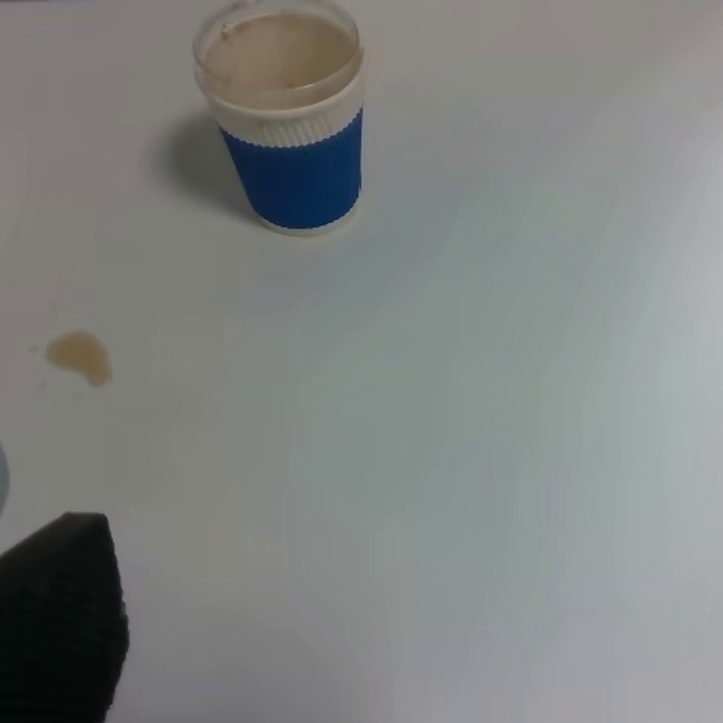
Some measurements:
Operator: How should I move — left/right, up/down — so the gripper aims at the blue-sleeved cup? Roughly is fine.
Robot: Adjust 9 cm left and 2 cm up.
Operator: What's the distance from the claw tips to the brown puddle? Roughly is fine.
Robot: The brown puddle is 34 cm away.
